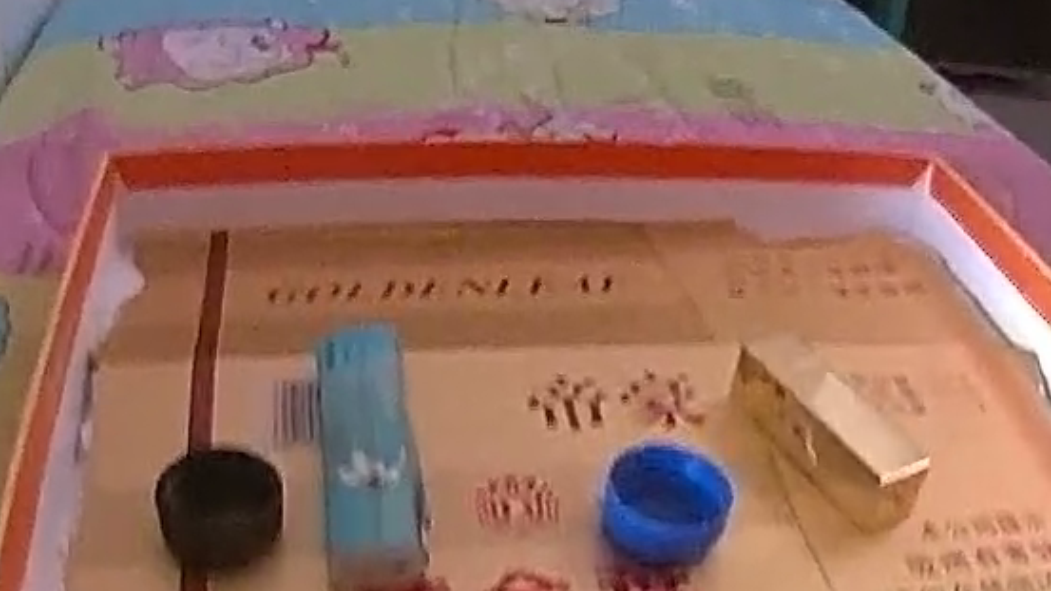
Prompt: To set a sponge in the opposite half of the image from the gold block at <829, 428>, should the robot put it in the left or right half?
A. left
B. right
Response: A

Prompt: Reading the image from its right edge, does the teal packet at <369, 453> come later than the blue cap at <668, 504>?
A. no
B. yes
Response: B

Prompt: If a person described the black cap at <221, 504> as being to the left of the blue cap at <668, 504> here, did they get it right?
A. yes
B. no
Response: A

Prompt: Looking through the back of a transparency of this image, is the black cap at <221, 504> on the right or left of the gold block at <829, 428>?
A. right
B. left
Response: A

